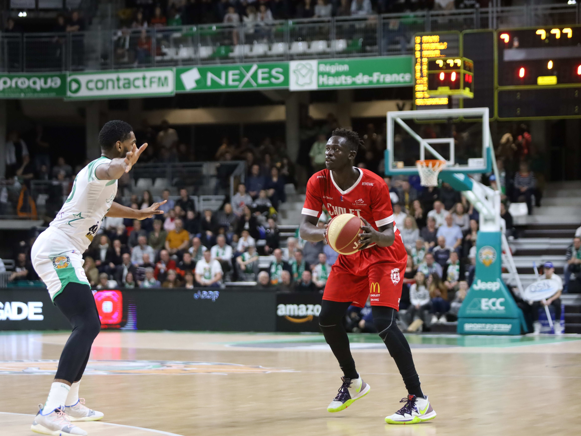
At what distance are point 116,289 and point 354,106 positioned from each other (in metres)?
11.9

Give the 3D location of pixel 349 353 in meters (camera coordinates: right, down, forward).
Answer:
(0.51, 1.16, 7.57)

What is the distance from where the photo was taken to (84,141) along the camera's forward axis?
32266 mm

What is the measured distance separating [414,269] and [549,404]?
12131 millimetres

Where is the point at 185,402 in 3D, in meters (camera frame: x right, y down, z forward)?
(-0.94, 1.66, 7.90)

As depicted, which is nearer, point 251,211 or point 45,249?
point 45,249

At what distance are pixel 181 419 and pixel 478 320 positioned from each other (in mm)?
12301

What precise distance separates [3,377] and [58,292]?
4.22 metres

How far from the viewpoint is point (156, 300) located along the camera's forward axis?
20.9 meters

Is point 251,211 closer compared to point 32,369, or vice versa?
point 32,369

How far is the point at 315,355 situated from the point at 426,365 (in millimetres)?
2435

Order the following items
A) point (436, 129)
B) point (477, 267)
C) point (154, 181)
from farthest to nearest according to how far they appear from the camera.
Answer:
point (154, 181), point (436, 129), point (477, 267)

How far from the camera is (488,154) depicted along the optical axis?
17.7 m

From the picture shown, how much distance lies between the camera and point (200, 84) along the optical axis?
25.3 meters

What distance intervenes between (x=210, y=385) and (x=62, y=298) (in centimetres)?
319

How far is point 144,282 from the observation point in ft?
71.9

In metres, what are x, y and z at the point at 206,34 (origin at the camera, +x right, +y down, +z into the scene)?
(-2.41, -5.30, 25.42)

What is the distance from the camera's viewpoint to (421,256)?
2018 cm

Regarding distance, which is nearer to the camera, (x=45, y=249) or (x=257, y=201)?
(x=45, y=249)

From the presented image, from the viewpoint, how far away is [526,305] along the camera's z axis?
1871cm

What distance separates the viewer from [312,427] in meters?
6.61

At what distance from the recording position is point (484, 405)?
7.70m

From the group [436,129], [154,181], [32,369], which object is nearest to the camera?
[32,369]
